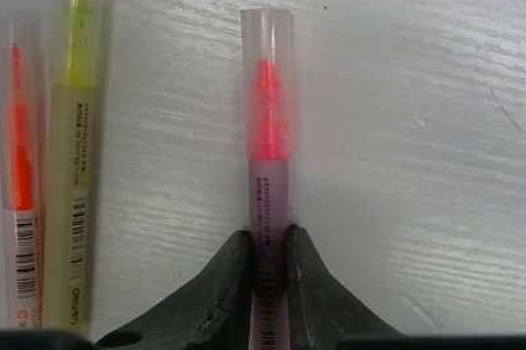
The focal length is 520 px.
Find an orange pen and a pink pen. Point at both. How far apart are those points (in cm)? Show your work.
Orange pen: at (21, 61), depth ≈ 14.0 cm
Pink pen: at (267, 26), depth ≈ 13.4 cm
Offset in the image plane ≈ 6.8 cm
Depth offset = 14.0 - 13.4 = 0.6 cm
Straight-line distance = √(offset in the image plane² + depth offset²) = √(6.8² + 0.6²) = 6.8 cm
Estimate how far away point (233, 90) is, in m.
0.14
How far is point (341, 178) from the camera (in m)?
0.14
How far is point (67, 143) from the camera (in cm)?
14.1
